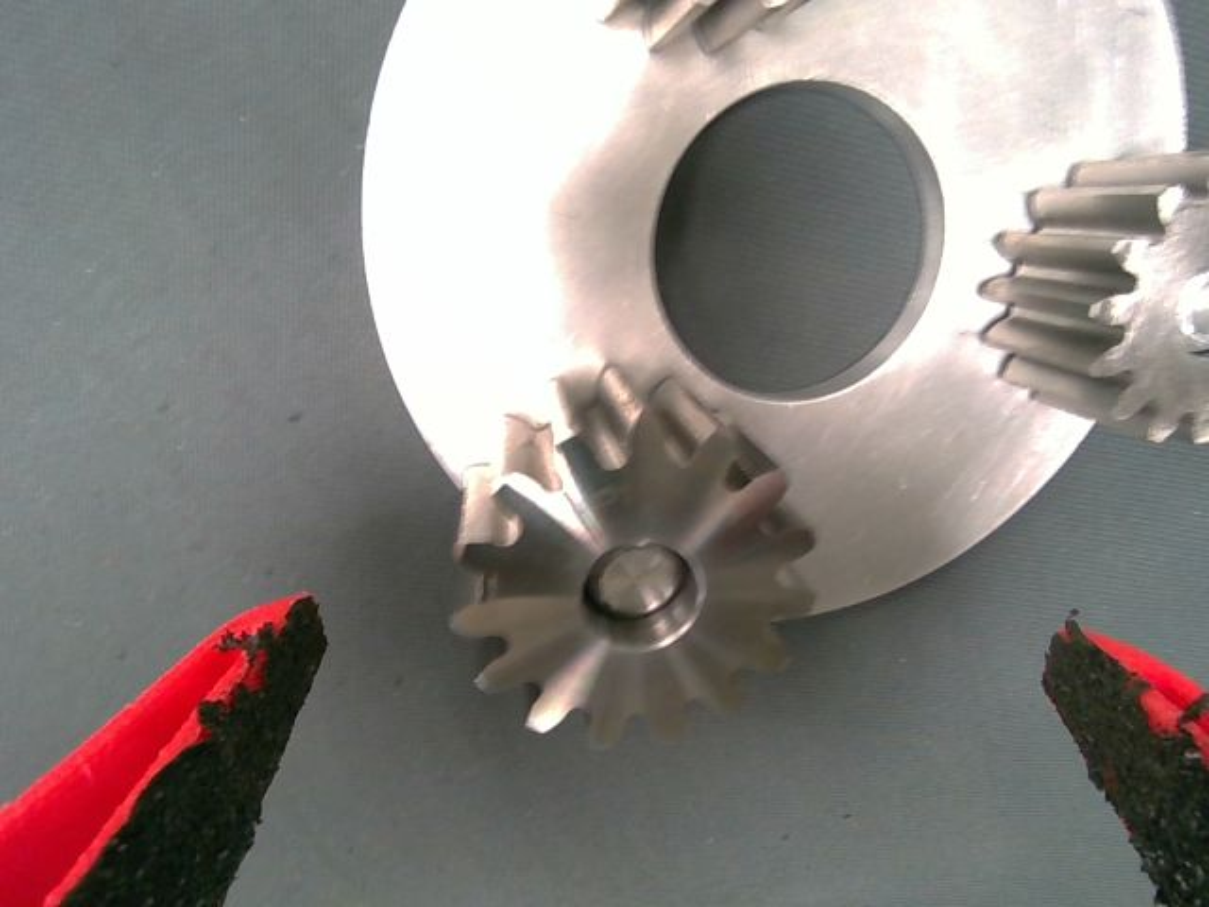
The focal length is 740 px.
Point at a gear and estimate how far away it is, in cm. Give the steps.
Pixel: (635, 547)
Opposite edges: (475, 636), (784, 481)
Apparent size = √((784 - 475)² + (636 - 481)²) = 346 px
Actual size ≈ 4.6 cm
Depth = focal length · actual size / apparent size = 740 · 4.6 / 346 = 9.8 cm
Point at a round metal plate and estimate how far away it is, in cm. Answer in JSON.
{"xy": [531, 133], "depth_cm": 10.7}
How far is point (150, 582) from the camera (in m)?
0.13
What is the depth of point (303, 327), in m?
0.12
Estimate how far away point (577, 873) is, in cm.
16.6
